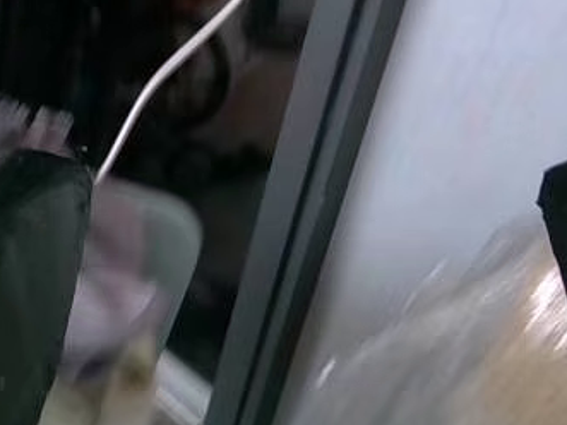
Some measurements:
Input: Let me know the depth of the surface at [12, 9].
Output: 107.0 centimetres
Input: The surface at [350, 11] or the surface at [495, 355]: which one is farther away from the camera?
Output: The surface at [350, 11]
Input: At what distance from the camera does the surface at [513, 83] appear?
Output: 68.1 centimetres
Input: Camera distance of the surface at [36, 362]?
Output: 8.5 centimetres
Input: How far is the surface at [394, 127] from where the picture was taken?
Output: 76.6 centimetres
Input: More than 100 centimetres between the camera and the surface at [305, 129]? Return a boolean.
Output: False
